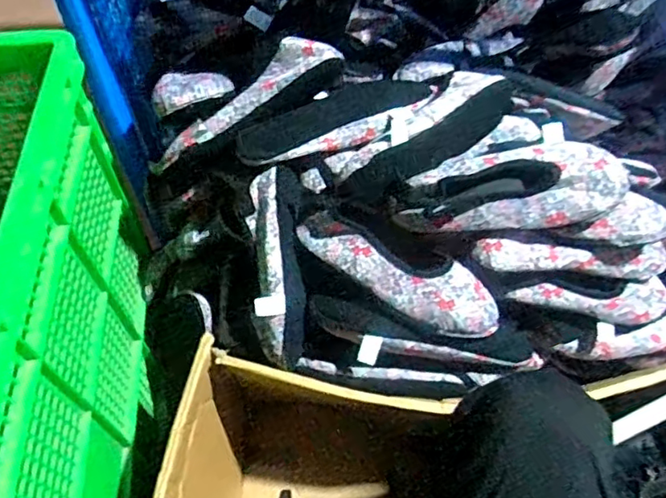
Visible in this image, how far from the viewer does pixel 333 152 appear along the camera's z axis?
71.2 centimetres

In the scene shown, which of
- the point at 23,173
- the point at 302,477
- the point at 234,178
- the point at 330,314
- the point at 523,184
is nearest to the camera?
the point at 23,173

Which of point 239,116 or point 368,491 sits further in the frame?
point 368,491

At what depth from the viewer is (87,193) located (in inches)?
28.62

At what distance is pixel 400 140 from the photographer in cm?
65.6

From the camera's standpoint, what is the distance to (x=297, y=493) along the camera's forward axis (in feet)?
2.862

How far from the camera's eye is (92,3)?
71.9cm

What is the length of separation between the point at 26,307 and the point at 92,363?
16.8 centimetres

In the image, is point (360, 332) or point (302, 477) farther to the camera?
point (302, 477)

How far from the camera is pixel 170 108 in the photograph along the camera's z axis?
703 mm

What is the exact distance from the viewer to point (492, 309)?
0.674 metres

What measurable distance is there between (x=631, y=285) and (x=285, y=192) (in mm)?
434

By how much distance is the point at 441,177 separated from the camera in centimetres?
65.9

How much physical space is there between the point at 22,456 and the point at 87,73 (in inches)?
17.76

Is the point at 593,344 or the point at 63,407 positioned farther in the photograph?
the point at 593,344

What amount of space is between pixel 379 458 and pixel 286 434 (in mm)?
146

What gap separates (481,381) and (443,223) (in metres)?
0.201

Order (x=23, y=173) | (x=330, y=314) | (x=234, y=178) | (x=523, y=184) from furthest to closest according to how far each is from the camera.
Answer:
(x=234, y=178)
(x=330, y=314)
(x=523, y=184)
(x=23, y=173)

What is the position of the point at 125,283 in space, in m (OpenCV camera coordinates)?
(-0.307, 0.051, 0.865)

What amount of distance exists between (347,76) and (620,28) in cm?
46.2

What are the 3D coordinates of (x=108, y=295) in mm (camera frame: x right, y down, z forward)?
(-288, 59, 749)

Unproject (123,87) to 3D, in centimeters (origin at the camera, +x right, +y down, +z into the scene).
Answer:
(-29.0, -22.4, 80.8)

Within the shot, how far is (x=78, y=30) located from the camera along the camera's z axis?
2.253ft
